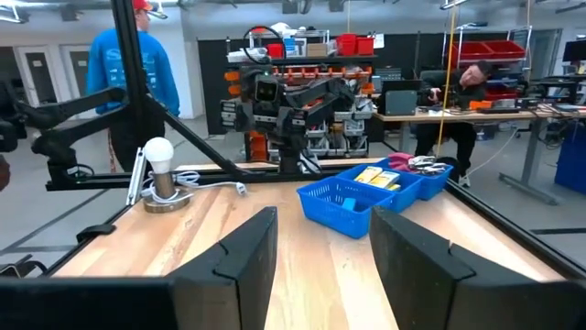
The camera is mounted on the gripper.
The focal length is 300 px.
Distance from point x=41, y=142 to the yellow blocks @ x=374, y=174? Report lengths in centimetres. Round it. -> 80 centimetres.
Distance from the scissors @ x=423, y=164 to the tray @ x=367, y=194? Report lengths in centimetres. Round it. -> 16 centimetres.
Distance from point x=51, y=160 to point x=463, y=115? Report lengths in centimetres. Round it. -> 255 centimetres.
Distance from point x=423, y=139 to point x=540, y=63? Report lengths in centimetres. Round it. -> 357 centimetres.
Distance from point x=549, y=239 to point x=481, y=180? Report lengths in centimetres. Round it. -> 119 centimetres.
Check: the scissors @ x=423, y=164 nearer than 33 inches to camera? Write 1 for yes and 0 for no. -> 1
